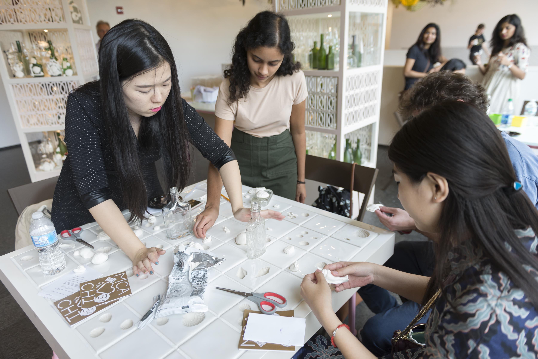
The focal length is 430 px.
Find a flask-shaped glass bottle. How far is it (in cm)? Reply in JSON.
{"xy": [177, 216], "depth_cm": 150.0}
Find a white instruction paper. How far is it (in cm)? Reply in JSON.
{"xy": [68, 284], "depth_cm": 124.0}
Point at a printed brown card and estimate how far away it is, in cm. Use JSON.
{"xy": [104, 290], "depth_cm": 119.9}
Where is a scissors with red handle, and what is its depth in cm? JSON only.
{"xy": [262, 300], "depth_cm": 113.4}
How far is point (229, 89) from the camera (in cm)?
194.6
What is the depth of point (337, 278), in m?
1.189
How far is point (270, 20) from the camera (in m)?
1.768
